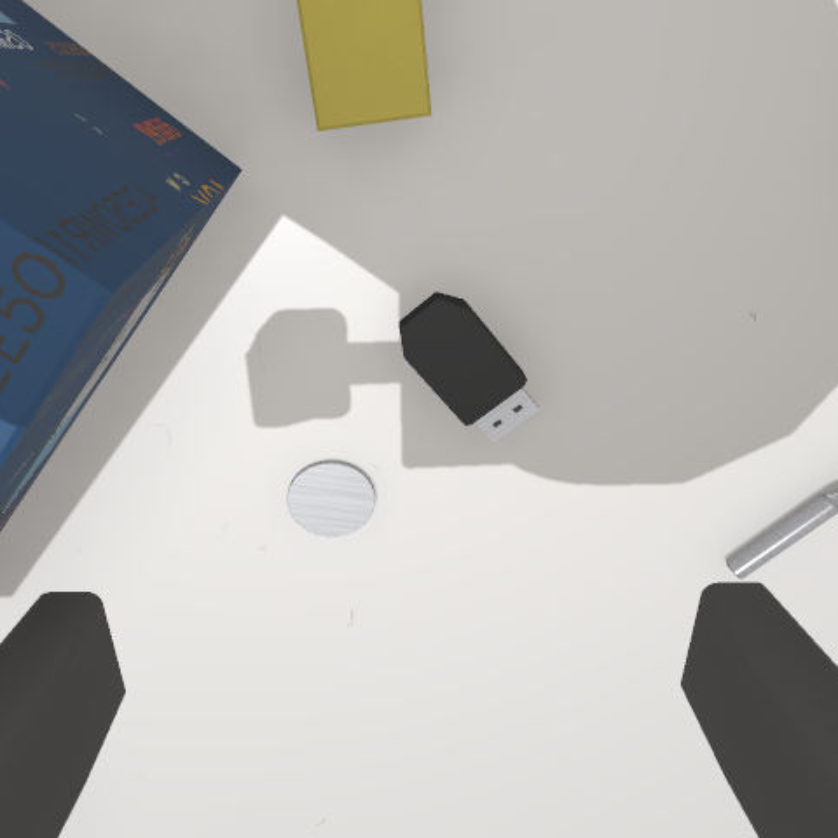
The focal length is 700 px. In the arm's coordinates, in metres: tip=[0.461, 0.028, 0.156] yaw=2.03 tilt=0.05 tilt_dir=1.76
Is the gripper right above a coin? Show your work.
Coin: at (330, 498)
Where the gripper would land: (382, 395)
Offset right in the image ≈ -0.014 m
Offset up in the image ≈ -0.029 m
Image right, in the arm's axes = (cos(yaw), sin(yaw)) = (cos(2.03), sin(2.03)) = (-0.443, 0.896)
Image up, in the arm's axes = (-sin(yaw), cos(yaw)) = (-0.896, -0.443)
Move = offset right × image right + offset up × image up = -0.014 × (-0.443, 0.896) + (-0.029) × (-0.896, -0.443) = (0.032, 0.000) m
Target = tip + move = (0.461, 0.028) + (0.032, 0.000) = (0.493, 0.028) m
Distance to move = √(0.032² + 0.000²) = 0.032 m
Lined up (within 0.02 m)? 0.032 ≥ 0.02, so no
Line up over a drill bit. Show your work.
Drill bit: at (835, 500)
Where the gripper would land: (382, 395)
Offset right in the image ≈ 0.120 m
Offset up in the image ≈ -0.034 m
Image right, in the arm's axes = (cos(yaw), sin(yaw)) = (cos(2.03), sin(2.03)) = (-0.443, 0.896)
Image up, in the arm's axes = (-sin(yaw), cos(yaw)) = (-0.896, -0.443)
Move = offset right × image right + offset up × image up = 0.120 × (-0.443, 0.896) + (-0.034) × (-0.896, -0.443) = (-0.023, 0.123) m
Target = tip + move = (0.461, 0.028) + (-0.023, 0.123) = (0.438, 0.151) m
Distance to move = √((-0.023)² + 0.123²) = 0.125 m
Lined up before moving (within 0.02 m)? 0.125 ≥ 0.02, so no
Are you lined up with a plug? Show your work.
Plug: at (467, 365)
Where the gripper would land: (382, 395)
Offset right in the image ≈ 0.020 m
Offset up in the image ≈ 0.010 m
Image right, in the arm's axes = (cos(yaw), sin(yaw)) = (cos(2.03), sin(2.03)) = (-0.443, 0.896)
Image up, in the arm's axes = (-sin(yaw), cos(yaw)) = (-0.896, -0.443)
Move = offset right × image right + offset up × image up = 0.020 × (-0.443, 0.896) + 0.010 × (-0.896, -0.443) = (-0.018, 0.013) m
Target = tip + move = (0.461, 0.028) + (-0.018, 0.013) = (0.443, 0.041) m
Distance to move = √((-0.018)² + 0.013²) = 0.022 m
Lined up (within 0.02 m)? 0.022 ≥ 0.02, so no
